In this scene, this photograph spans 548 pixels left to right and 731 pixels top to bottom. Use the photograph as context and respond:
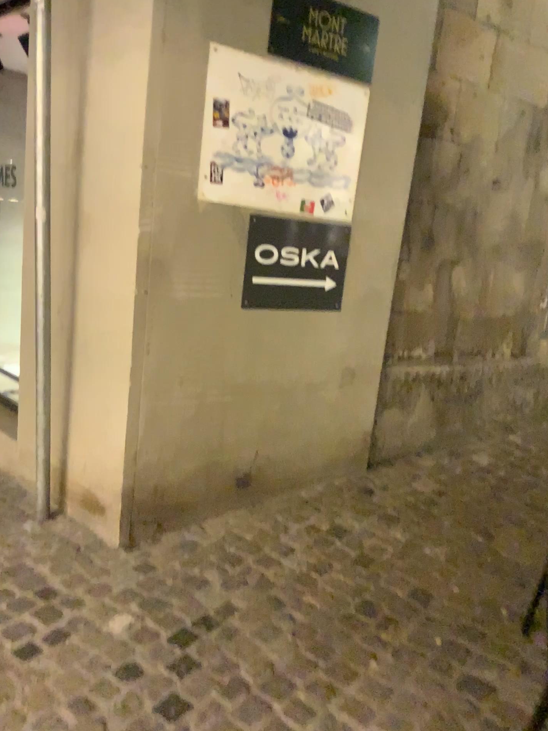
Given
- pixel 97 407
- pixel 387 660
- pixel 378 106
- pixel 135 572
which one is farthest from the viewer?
pixel 378 106

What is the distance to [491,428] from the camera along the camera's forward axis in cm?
390

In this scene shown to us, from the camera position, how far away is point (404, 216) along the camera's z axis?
315cm

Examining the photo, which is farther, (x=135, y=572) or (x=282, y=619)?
(x=135, y=572)

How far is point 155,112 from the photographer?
7.33ft

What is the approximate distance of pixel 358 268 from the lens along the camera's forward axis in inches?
115

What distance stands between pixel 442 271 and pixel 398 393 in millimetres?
722

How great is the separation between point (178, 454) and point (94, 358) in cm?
54

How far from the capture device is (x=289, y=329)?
280 centimetres

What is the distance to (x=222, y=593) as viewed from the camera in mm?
2228

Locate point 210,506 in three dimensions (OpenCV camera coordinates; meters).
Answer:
(-0.29, 0.64, 2.81)

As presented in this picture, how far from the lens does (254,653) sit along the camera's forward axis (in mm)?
1907

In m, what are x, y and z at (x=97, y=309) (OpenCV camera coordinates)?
(-0.73, -0.23, 2.53)

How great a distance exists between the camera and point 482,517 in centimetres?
289

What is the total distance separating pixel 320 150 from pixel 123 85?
860 millimetres

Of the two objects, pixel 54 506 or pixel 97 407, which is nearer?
pixel 97 407

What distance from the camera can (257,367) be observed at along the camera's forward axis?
276 centimetres

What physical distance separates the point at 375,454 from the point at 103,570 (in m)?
1.63

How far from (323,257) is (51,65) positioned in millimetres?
1351

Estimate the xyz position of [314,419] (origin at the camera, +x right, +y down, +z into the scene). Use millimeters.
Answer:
(202, 265, 3021)

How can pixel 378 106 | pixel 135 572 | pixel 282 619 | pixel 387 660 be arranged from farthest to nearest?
pixel 378 106 → pixel 135 572 → pixel 282 619 → pixel 387 660

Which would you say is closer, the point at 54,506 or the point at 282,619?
the point at 282,619

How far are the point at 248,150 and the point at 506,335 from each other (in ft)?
7.21
